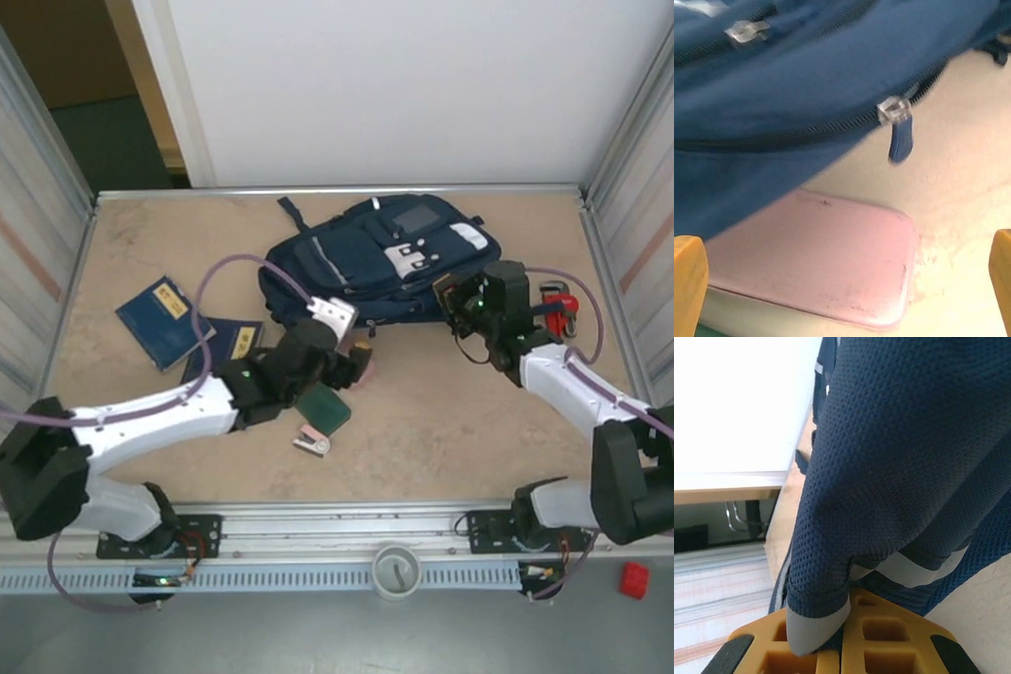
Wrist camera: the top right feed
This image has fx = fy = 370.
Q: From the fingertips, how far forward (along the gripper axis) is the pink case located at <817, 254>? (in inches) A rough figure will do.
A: Approximately 4 in
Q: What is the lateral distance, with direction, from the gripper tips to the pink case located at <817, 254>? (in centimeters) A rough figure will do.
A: 2 cm left
